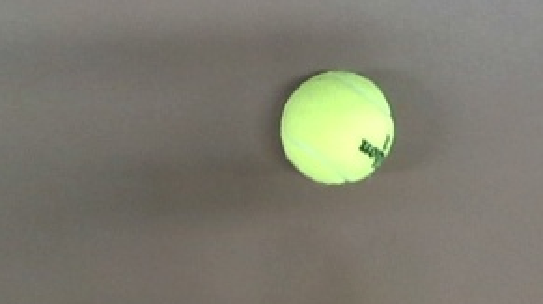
> Depth of the tennis ball @ (336, 122) from the viewer? No need to be exact. Don't use digits.
sixteen inches
> For the tennis ball @ (336, 122), is its width over 4 inches? Return a boolean.
false
